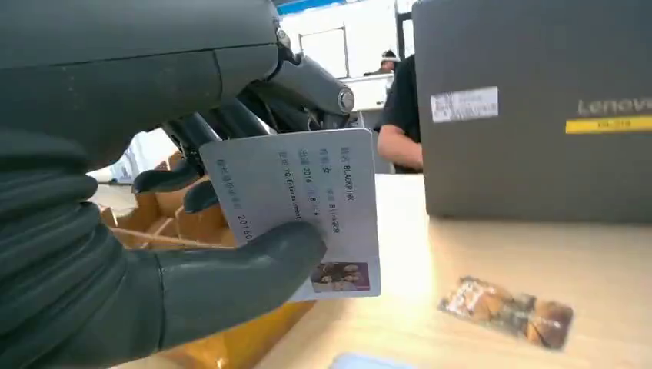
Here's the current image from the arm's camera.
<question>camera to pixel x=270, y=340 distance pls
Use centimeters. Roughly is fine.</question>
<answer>27</answer>
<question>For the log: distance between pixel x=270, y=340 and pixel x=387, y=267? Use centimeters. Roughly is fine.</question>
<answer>15</answer>
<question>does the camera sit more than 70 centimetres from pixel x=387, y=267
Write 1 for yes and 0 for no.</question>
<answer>0</answer>
